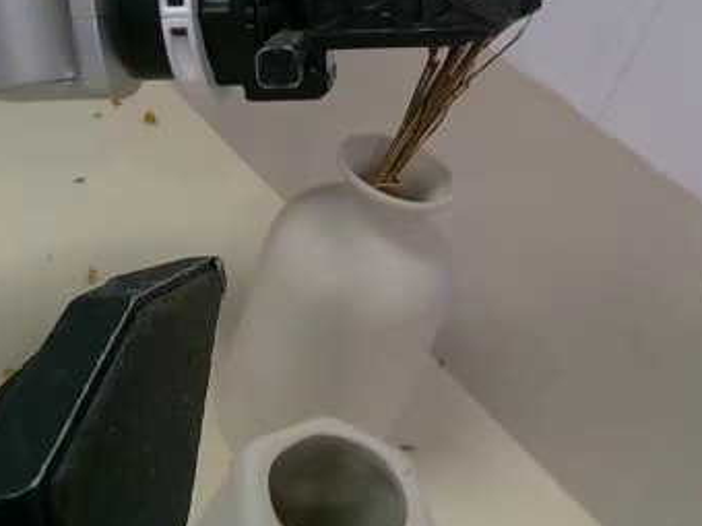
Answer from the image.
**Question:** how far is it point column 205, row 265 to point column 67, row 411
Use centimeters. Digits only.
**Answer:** 3.5

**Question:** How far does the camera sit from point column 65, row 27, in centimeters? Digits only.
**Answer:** 26.5

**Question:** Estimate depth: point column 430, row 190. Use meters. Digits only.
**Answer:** 0.309

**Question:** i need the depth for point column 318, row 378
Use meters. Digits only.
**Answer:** 0.320

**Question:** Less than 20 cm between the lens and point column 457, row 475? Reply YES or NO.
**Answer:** NO

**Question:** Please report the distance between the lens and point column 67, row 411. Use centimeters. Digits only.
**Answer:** 6.7

